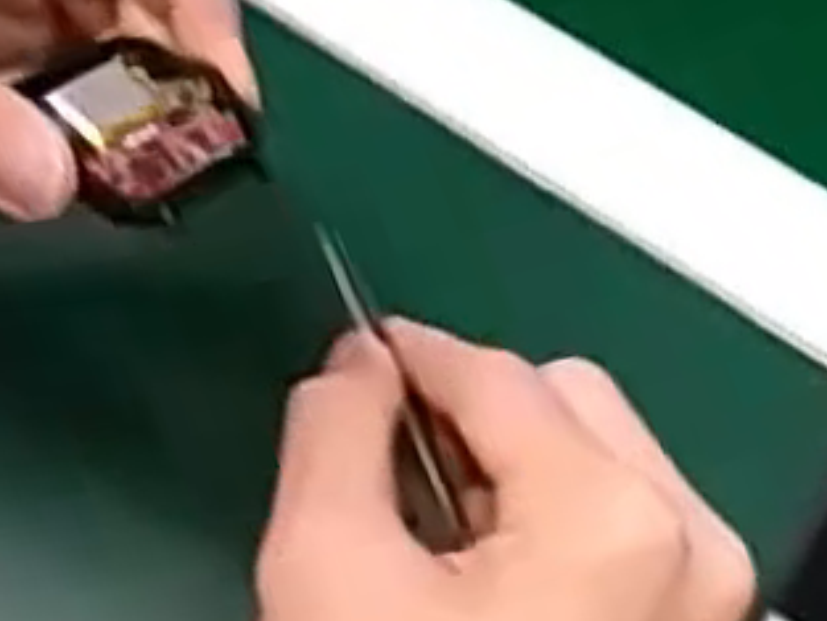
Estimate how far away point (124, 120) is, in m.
0.34
